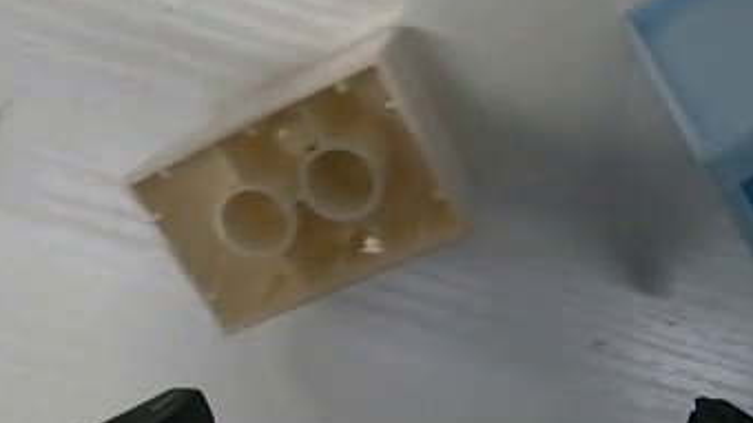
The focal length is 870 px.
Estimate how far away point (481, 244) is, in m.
0.163
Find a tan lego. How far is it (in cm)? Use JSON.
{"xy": [313, 193], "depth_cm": 13.8}
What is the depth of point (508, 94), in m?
0.149
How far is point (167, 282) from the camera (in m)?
0.169
